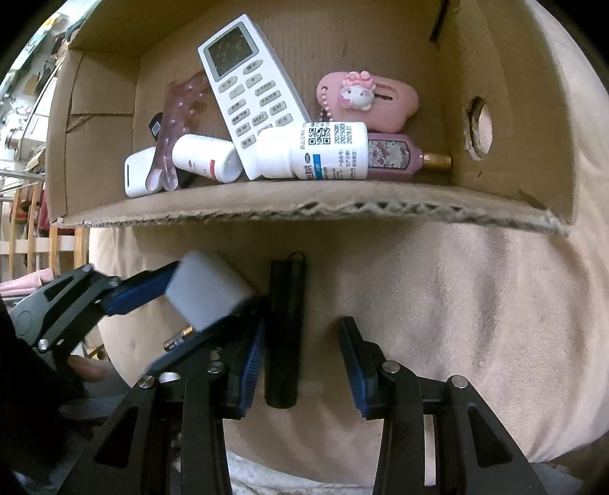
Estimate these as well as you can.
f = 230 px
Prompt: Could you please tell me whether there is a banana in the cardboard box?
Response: No, there isn't.

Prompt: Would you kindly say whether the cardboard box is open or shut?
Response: The cardboard box is open.

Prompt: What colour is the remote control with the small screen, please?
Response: White with grey buttons

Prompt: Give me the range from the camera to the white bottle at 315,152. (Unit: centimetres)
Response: 8.5

